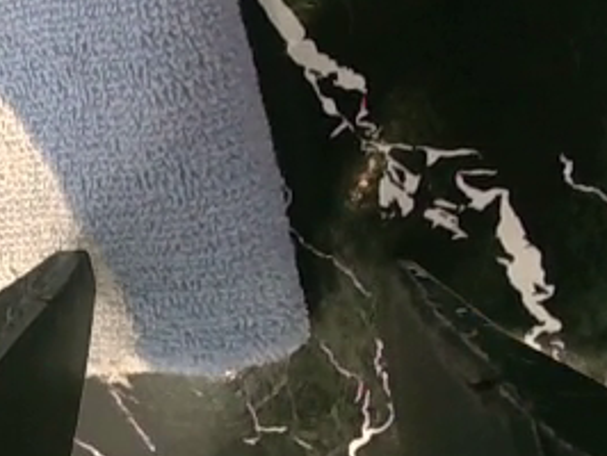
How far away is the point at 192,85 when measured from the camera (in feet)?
0.45

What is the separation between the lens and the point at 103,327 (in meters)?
0.15

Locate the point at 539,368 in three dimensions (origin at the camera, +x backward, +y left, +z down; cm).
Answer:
(-10.0, -2.6, 1.5)

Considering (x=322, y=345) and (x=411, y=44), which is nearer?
(x=411, y=44)

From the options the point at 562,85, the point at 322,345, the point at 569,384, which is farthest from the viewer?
the point at 322,345

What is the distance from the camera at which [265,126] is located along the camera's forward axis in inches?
5.66

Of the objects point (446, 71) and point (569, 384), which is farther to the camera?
point (446, 71)

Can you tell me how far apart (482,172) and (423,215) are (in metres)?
0.01

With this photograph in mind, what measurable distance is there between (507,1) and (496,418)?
69mm

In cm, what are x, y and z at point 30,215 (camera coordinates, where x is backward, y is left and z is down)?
(-14.9, 4.6, -0.2)

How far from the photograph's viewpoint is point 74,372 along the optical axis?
0.439ft

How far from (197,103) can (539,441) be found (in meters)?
0.08

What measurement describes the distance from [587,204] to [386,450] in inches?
2.38

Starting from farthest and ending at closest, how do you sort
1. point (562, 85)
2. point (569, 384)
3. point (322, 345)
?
point (322, 345), point (562, 85), point (569, 384)

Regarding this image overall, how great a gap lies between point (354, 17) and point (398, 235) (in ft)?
0.12

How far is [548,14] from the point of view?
0.13 meters

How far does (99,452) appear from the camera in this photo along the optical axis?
0.626ft

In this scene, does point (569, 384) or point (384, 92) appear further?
point (384, 92)

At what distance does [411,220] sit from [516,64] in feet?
0.10

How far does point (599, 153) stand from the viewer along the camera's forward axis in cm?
13.7

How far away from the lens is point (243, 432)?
0.581ft

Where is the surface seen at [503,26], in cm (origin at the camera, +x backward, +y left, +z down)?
(-13.3, -3.0, -3.0)

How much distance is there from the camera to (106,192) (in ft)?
0.47
